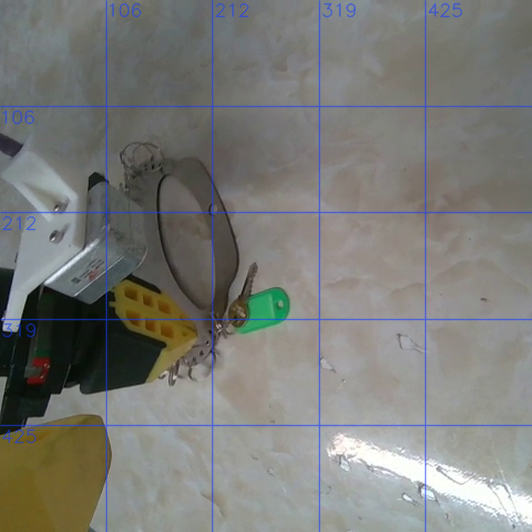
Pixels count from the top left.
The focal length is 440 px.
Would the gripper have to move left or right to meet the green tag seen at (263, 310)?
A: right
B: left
B
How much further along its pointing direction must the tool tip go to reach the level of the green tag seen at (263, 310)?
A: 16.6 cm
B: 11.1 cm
A
